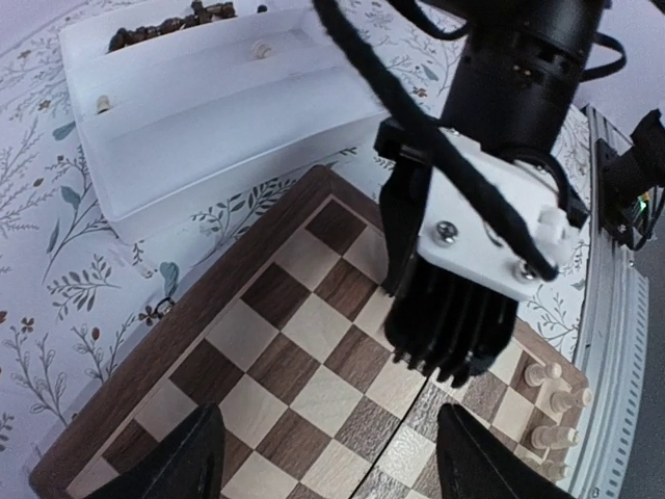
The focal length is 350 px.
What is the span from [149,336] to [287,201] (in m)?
0.12

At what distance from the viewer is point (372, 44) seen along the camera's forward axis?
1.260ft

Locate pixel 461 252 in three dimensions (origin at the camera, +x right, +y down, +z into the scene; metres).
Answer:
(0.035, 0.002, 0.090)

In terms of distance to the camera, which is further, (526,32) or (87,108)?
(87,108)

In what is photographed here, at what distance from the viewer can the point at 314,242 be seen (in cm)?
22.2

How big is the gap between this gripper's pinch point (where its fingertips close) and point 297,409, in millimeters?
92

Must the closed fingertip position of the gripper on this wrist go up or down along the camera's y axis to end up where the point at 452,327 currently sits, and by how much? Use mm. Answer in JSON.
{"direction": "up", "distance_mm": 30}

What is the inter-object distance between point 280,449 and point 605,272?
1.242 ft

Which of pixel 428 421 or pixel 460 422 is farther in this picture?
pixel 428 421

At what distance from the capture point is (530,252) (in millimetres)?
84

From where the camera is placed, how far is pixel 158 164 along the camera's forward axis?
0.25 m

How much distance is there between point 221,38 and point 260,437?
0.35 meters

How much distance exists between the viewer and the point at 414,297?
9.1 centimetres

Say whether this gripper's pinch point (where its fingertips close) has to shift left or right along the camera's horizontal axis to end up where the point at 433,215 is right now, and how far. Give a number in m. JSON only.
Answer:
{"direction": "right", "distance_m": 0.028}

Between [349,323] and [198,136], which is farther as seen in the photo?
[198,136]

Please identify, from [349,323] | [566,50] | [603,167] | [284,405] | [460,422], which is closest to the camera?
[460,422]

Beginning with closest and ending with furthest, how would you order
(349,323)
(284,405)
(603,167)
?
(284,405) < (349,323) < (603,167)

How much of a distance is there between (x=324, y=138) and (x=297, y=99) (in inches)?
3.09

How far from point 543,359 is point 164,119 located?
0.36 metres

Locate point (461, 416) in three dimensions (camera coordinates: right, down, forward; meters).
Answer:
(0.034, 0.045, 0.081)

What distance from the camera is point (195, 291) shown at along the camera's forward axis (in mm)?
192

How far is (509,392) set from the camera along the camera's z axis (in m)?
0.21

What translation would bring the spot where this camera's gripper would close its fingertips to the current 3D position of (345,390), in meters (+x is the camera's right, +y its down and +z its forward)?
(0.009, 0.029, 0.093)

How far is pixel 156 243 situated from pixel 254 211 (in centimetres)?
7.3

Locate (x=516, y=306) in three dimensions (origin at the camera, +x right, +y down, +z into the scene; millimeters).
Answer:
(52, 17, 89)

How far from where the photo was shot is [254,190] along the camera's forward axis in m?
0.26

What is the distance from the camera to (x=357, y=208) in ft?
0.79
